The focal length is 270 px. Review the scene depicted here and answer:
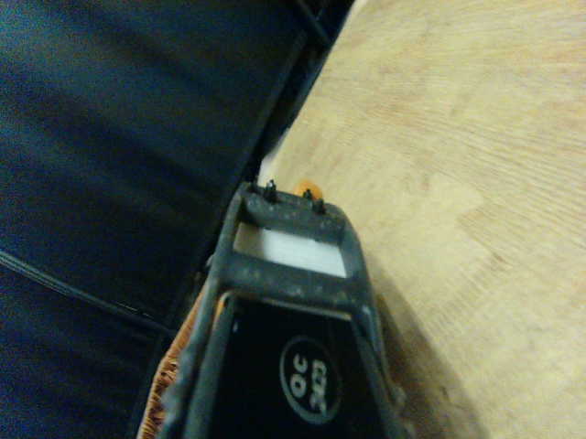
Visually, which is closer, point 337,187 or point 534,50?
point 534,50

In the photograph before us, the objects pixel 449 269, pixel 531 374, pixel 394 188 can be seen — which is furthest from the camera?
pixel 394 188

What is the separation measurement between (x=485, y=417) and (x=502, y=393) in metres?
0.012

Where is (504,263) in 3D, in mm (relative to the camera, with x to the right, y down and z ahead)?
(108, 31, 124)

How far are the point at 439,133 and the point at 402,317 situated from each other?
0.129 meters

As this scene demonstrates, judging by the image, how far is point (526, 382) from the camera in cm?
9.9

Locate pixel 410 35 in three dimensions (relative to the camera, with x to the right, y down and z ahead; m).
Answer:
(0.144, -0.169, 0.276)

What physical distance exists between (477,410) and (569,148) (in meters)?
0.123

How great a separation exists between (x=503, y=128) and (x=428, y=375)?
0.141 m

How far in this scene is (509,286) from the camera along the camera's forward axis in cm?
11.8

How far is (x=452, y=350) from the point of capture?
0.127 metres

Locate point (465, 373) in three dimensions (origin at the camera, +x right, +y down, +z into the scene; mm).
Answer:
(87, 79, 119)

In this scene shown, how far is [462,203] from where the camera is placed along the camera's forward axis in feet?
0.503

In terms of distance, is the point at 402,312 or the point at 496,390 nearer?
the point at 496,390

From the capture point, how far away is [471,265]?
136 millimetres

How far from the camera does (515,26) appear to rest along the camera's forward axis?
0.556 feet

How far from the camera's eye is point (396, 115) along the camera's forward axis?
0.797 feet

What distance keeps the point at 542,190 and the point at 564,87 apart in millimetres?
58

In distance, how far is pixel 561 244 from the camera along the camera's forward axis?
10.8 cm

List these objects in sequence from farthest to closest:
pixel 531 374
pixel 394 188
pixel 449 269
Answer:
1. pixel 394 188
2. pixel 449 269
3. pixel 531 374

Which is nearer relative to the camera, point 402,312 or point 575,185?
point 575,185

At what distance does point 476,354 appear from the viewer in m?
0.118

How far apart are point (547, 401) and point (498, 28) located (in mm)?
220
